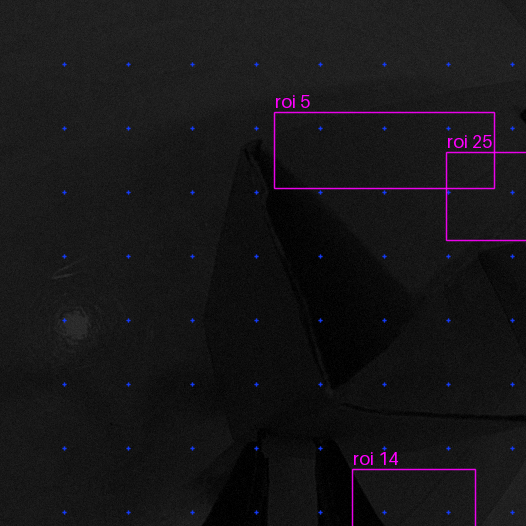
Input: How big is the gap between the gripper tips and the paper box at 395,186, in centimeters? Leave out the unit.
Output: 7.2
